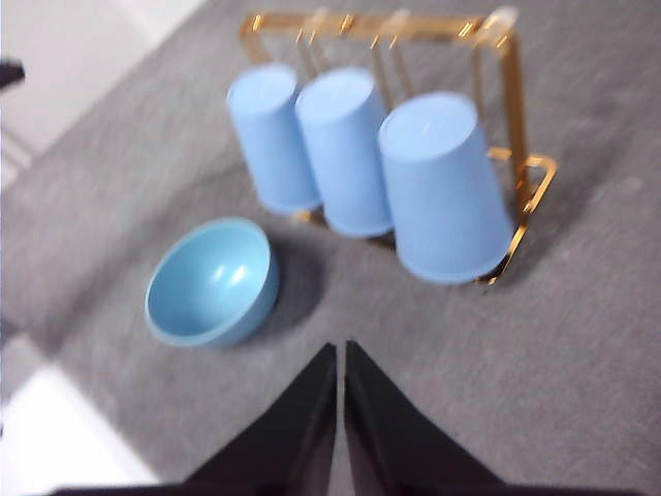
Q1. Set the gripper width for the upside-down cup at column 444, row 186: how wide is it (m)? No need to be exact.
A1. roughly 0.07 m

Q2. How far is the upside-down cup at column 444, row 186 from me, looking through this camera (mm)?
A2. roughly 265 mm

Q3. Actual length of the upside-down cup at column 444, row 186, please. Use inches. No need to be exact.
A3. roughly 5 in

